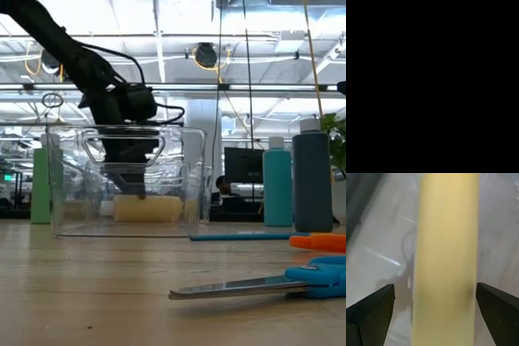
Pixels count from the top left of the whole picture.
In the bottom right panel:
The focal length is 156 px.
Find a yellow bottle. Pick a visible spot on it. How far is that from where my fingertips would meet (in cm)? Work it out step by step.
Where the fingertips would meet: pixel (434, 288), depth ≈ 11.0 cm
Yellow bottle: pixel (445, 245), depth ≈ 11.8 cm
Forward = object depth - fingertip depth = 11.8 - 11.0 = 0.8 cm
Right of the fingertips ≈ 0.9 cm
Down from the fingertips ≈ -3.1 cm
Straight-line distance = √(forward² + right² + down²) = √(0.8² + 0.9² + (-3.1)²) = 3.3 cm
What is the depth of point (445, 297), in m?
0.117
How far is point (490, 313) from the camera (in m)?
0.088
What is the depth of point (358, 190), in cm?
14.6
